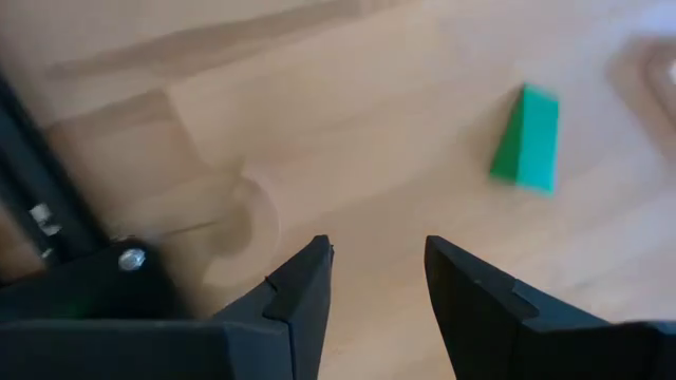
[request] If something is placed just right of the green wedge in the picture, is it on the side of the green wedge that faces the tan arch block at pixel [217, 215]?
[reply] No.
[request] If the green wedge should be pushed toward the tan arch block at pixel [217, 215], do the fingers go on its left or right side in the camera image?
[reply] Right.
